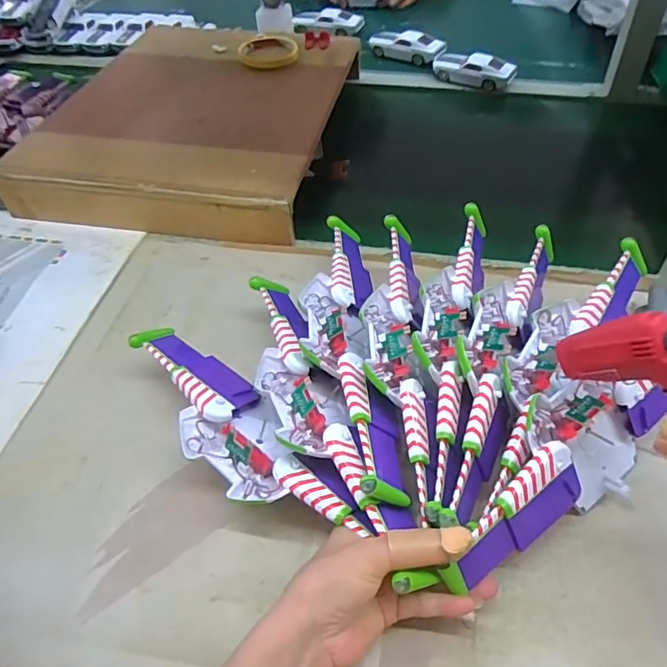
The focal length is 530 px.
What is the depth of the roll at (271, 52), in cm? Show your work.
Edge pixels: (237, 52), (298, 52)
Physical size ≈ 9.2 cm
Apparent size = 298 − 237 = 61 px
Depth = focal length × physical size / apparent size = 530 × 9.2 / 61 = 79.9 cm
